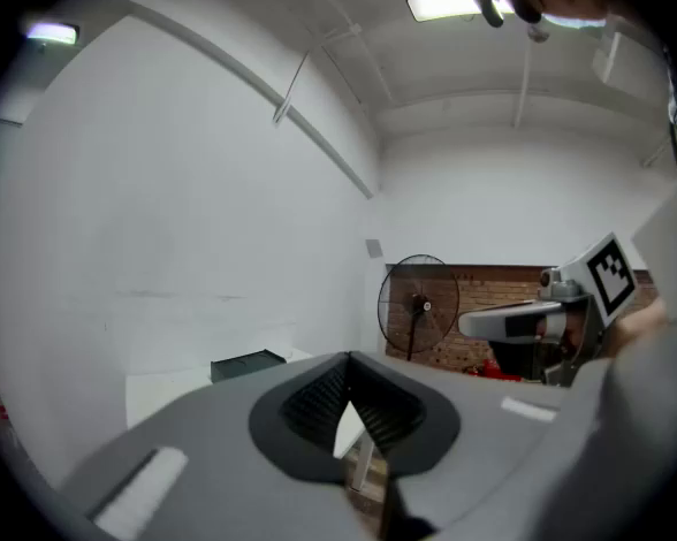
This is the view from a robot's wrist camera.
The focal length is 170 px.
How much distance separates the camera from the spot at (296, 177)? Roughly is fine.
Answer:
It's about 0.91 m away.
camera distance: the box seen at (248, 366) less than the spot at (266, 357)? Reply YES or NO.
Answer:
YES
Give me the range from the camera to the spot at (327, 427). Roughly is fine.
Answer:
It's 0.08 m away.
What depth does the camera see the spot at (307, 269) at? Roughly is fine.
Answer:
Its depth is about 1.03 m.
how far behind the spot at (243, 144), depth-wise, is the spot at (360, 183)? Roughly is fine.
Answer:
By about 0.86 m.
